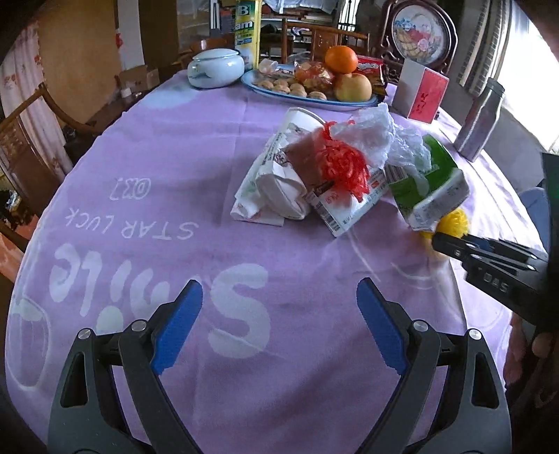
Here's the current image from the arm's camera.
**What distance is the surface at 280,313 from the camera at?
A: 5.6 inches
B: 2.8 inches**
A

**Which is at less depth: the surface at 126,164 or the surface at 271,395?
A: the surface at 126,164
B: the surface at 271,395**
B

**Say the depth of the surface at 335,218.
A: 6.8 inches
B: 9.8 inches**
A

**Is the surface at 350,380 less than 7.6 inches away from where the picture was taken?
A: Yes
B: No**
A

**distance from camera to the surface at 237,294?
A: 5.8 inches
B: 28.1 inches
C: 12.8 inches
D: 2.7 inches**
A

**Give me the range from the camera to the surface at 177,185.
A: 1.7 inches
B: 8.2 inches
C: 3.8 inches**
B

